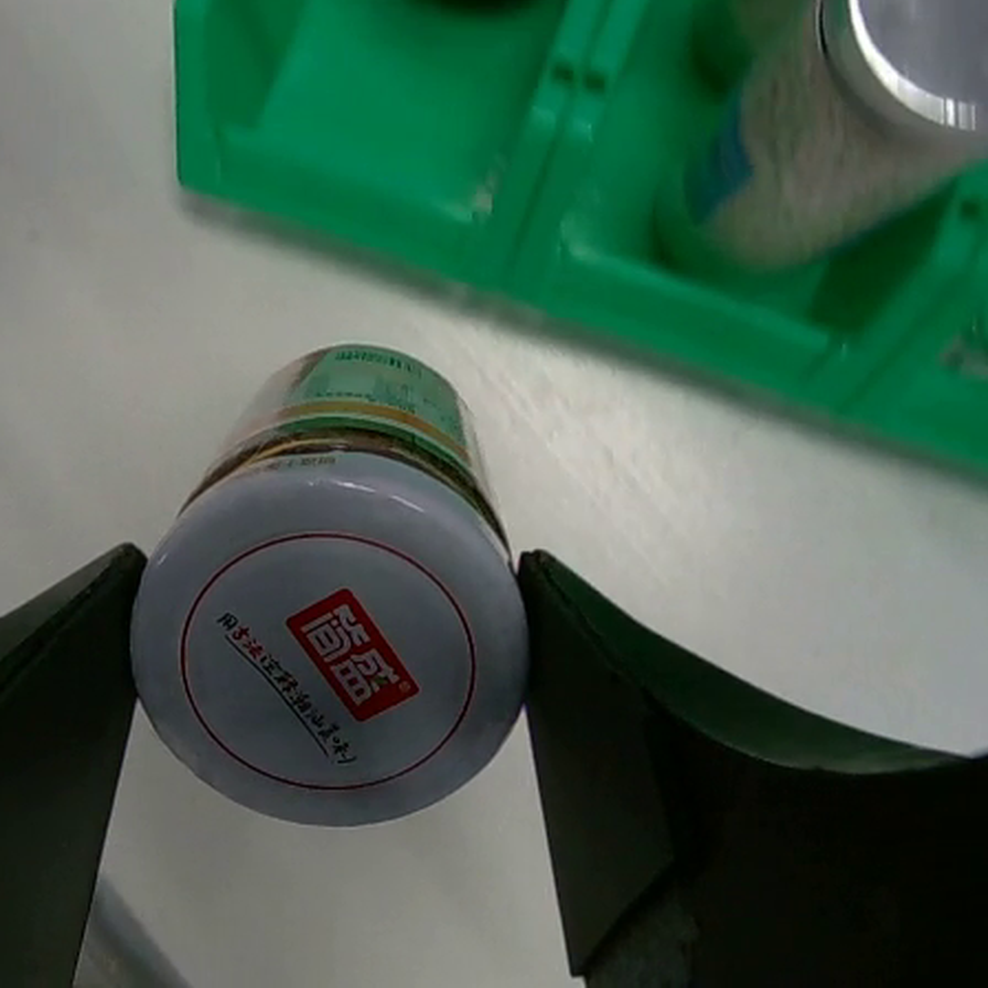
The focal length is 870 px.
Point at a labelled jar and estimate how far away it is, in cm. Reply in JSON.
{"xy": [329, 623], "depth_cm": 12.1}
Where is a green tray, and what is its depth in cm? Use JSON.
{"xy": [442, 115], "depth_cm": 32.7}
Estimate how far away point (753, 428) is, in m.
0.319
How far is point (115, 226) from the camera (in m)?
0.336
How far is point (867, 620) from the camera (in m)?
0.315
